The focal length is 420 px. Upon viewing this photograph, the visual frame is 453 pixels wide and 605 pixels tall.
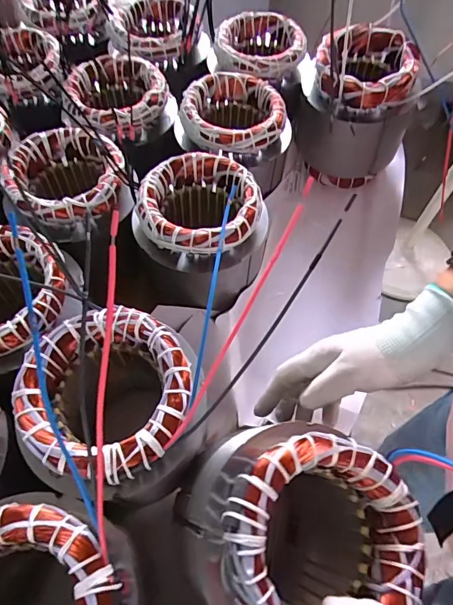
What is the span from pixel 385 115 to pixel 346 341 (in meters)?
0.36

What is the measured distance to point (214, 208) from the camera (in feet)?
1.67

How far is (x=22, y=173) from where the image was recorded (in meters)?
0.47

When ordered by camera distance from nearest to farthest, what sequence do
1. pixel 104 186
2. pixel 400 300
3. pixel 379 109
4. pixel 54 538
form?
pixel 54 538
pixel 104 186
pixel 379 109
pixel 400 300

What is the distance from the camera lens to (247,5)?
1.73 meters

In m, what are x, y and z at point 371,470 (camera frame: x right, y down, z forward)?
(0.100, 0.116, 0.288)

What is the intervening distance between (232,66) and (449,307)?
1.474 feet

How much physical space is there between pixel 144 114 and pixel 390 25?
1.184 ft

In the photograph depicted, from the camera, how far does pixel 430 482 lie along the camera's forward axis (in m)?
0.54

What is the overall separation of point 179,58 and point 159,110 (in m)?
0.14

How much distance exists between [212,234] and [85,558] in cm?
28.2

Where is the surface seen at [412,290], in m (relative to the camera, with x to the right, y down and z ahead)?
(0.698, -0.046, 1.567)

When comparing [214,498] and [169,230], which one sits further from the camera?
[169,230]

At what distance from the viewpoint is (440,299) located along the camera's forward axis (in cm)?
32.4

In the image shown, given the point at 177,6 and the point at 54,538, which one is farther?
the point at 177,6

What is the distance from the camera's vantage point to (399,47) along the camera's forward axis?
55.3cm

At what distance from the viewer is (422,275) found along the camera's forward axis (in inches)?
63.83

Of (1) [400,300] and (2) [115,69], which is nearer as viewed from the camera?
(2) [115,69]

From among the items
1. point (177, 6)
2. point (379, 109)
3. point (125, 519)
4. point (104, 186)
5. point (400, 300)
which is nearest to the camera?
point (125, 519)

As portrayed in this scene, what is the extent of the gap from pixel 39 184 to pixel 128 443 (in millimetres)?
344

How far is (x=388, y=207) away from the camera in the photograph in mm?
675

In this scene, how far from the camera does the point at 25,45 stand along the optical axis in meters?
0.59

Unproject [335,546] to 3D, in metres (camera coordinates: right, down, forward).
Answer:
(0.104, 0.231, 0.396)
